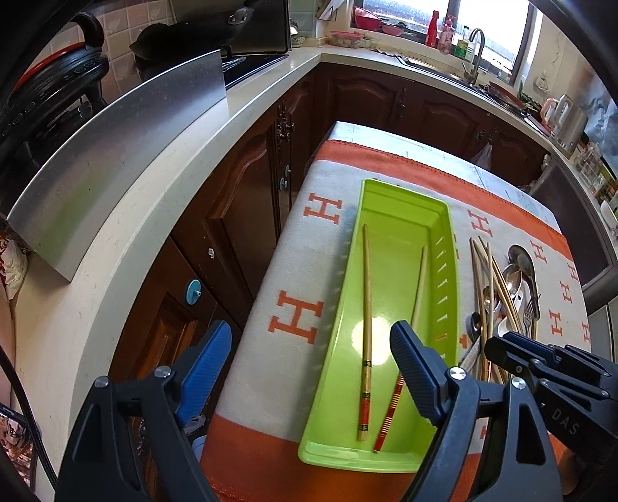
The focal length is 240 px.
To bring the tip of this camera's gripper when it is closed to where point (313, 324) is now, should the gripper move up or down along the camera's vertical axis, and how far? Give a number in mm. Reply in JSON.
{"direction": "down", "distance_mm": 26}

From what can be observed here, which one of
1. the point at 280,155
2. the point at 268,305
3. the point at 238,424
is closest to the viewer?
the point at 238,424

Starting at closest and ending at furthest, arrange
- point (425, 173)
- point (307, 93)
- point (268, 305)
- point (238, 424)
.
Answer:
point (238, 424) < point (268, 305) < point (425, 173) < point (307, 93)

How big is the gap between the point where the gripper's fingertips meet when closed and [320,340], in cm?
9.7

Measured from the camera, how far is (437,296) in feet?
0.76

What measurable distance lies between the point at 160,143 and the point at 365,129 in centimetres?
40.5

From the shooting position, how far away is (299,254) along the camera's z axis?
0.27 meters

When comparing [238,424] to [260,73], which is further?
[260,73]

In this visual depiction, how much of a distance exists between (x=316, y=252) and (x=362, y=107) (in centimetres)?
78.4

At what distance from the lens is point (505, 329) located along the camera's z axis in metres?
0.22

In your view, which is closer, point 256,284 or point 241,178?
point 241,178

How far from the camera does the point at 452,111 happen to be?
2.133 feet

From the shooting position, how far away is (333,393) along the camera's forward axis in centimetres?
19.0

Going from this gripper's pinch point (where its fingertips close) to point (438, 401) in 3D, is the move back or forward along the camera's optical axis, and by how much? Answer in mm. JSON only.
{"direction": "back", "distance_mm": 69}

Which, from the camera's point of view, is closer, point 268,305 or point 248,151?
point 268,305

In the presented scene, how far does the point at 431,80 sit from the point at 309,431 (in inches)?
38.75

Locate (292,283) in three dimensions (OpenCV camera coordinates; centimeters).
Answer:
(-1.5, 2.2, 24.8)

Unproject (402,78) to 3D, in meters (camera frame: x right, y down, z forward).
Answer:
(0.337, -0.651, 0.607)

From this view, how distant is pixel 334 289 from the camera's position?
0.25 meters

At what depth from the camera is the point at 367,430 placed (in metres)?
0.17

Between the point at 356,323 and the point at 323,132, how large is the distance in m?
0.90

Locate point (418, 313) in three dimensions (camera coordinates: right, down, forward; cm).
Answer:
(11.9, 5.5, 23.1)

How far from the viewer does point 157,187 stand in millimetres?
183

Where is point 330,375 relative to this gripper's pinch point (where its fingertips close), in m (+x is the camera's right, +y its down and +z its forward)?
(0.021, 0.069, 0.068)

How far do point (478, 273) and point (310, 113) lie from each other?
785mm

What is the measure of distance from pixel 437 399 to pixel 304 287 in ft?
0.63

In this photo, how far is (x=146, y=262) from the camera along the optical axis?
6.87 inches
